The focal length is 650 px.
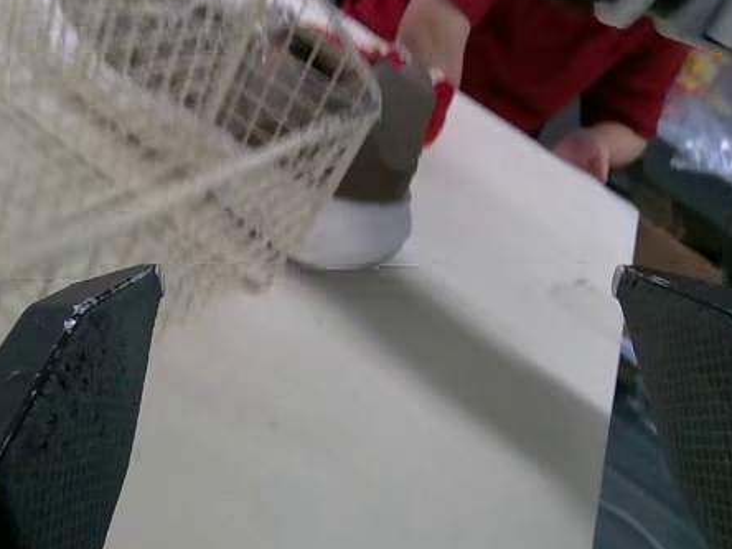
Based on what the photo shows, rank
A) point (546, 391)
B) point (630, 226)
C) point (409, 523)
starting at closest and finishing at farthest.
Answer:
point (409, 523), point (546, 391), point (630, 226)

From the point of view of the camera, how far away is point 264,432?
0.771 feet

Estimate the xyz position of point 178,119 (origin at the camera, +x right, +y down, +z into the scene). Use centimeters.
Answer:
(-8.7, -7.2, 29.5)

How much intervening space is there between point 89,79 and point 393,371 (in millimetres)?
203

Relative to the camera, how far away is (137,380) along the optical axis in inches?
3.49

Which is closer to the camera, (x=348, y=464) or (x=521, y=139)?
(x=348, y=464)

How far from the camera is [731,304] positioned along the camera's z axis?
0.267 ft

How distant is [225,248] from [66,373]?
209 mm

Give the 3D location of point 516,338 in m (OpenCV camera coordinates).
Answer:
(0.084, 0.036, 0.372)

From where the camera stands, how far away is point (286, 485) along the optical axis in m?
0.223

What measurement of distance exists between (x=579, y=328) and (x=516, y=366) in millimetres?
87

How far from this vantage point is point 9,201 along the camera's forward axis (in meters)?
0.250

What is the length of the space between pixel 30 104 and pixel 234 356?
164mm

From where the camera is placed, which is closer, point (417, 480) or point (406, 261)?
point (417, 480)

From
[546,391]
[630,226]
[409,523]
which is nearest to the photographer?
[409,523]

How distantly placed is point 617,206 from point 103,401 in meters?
0.645

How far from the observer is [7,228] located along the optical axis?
0.240m

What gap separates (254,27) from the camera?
0.864ft

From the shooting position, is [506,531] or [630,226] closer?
[506,531]

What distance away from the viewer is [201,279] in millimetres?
271

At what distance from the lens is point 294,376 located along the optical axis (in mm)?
265

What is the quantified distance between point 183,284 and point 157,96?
98 mm

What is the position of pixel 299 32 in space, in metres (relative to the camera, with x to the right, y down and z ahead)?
(-0.027, -0.099, 0.260)
